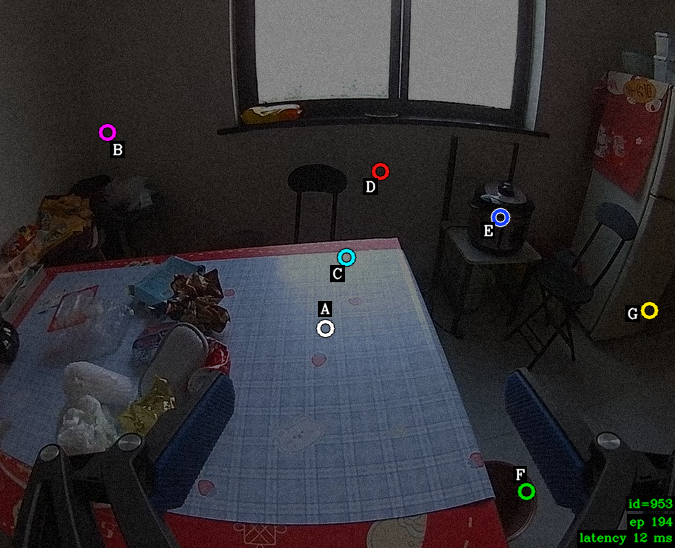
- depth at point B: 1.231 meters.
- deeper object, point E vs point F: Point E.
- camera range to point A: 0.592 meters.
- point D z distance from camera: 1.458 meters.
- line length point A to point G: 1.879 meters.
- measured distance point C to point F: 0.820 meters.
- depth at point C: 0.782 meters.
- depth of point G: 1.241 meters.
